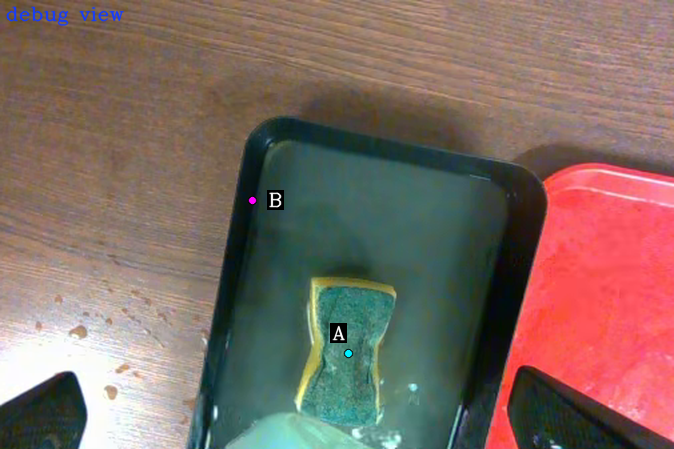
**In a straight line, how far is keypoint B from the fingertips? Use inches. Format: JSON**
{"value_in": 8.7}

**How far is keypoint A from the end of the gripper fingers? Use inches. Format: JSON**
{"value_in": 7.7}

